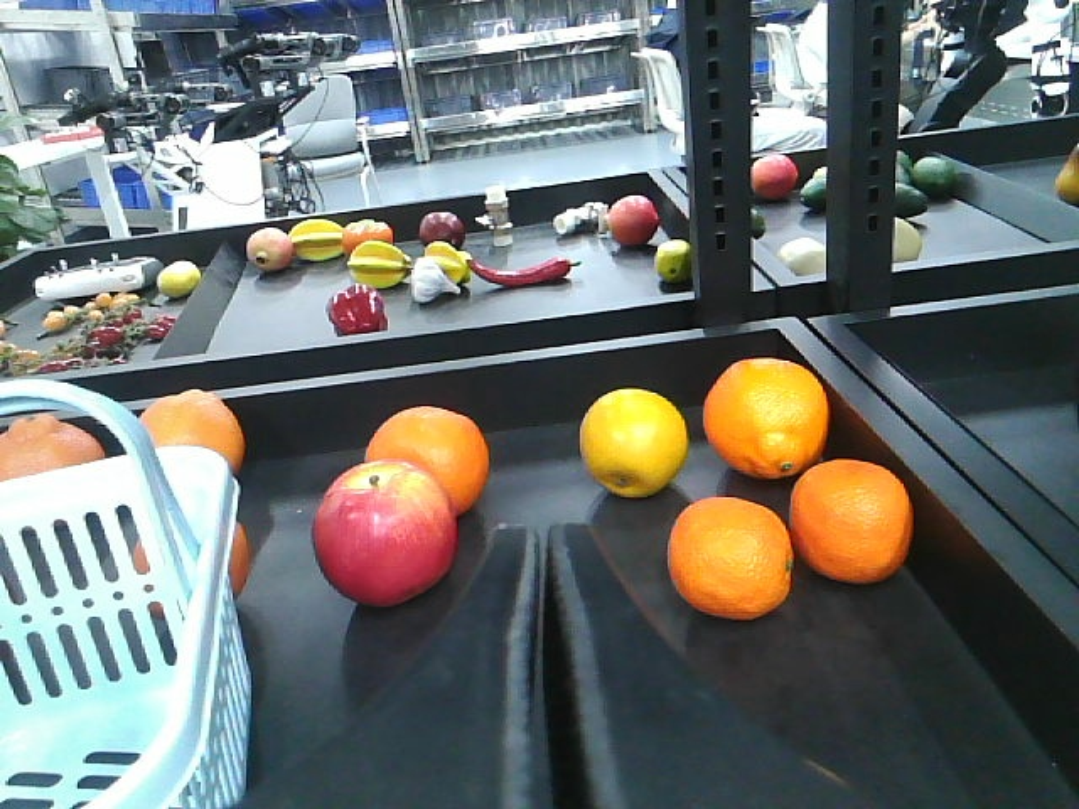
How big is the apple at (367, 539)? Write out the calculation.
True size ≈ 9.1 cm
Edges: (318, 564), (446, 500)
Size in the image = sqrt((446 - 318)^2 + (564 - 500)^2) = 143 px
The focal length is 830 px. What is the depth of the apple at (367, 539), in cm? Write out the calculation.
Distance from the camera = focal length * true size / size in the image = 830 * 9.1 / 143 = 52.8 cm
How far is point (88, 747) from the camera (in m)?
0.480
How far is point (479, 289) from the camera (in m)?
1.226
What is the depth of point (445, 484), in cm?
61.9
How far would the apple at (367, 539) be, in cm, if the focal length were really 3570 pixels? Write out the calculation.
Distance from the camera = focal length * true size / size in the image = 3570 * 9.1 / 143 = 227.2 cm
